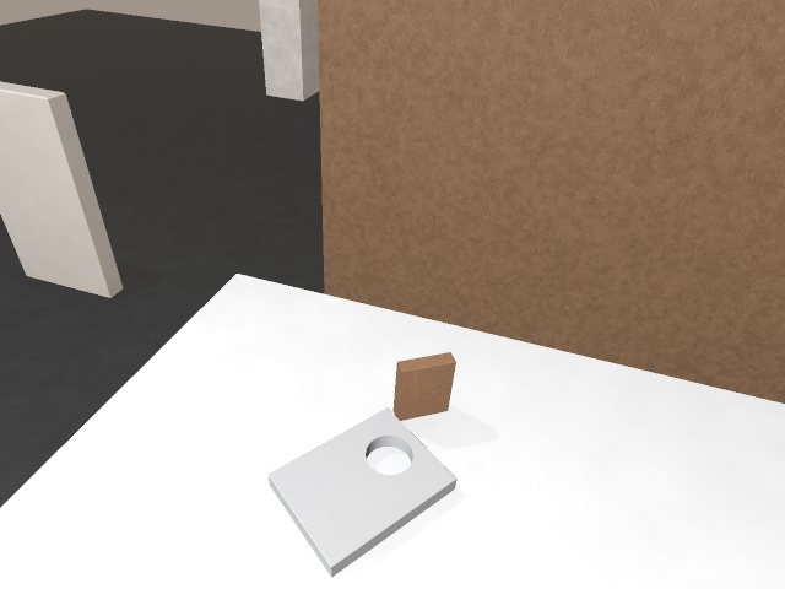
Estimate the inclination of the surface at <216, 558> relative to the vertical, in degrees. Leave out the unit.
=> 90
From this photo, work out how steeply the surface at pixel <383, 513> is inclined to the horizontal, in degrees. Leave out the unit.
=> 0
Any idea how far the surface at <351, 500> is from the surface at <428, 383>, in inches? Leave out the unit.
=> 5
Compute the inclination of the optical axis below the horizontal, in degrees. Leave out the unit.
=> 36
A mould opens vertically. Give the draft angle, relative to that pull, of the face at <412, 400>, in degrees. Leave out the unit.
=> 0
